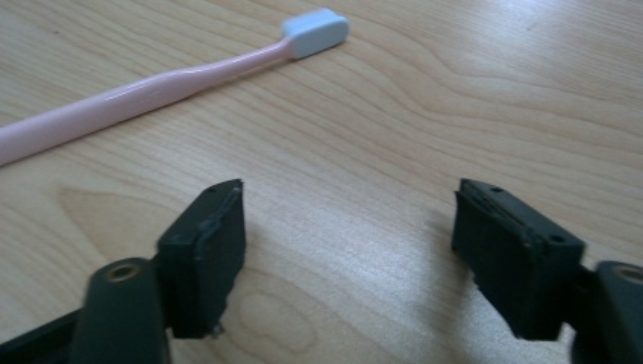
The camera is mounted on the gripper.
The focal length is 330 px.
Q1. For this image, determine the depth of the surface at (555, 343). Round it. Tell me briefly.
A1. 0.08 m.

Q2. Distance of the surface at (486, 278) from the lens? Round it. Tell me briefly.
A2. Somewhere near 0.08 m.

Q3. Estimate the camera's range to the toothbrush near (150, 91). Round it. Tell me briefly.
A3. That's 0.13 m.

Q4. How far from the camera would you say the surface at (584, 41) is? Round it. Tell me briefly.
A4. Depth: 0.15 m.

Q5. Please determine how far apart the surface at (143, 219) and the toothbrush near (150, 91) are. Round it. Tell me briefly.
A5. Roughly 0.05 m.

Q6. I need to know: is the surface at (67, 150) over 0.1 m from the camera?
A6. yep

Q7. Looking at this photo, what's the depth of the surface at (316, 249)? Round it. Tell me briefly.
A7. Roughly 0.11 m from the viewpoint.

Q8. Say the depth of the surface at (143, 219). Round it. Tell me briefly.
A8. It's about 0.11 m away.

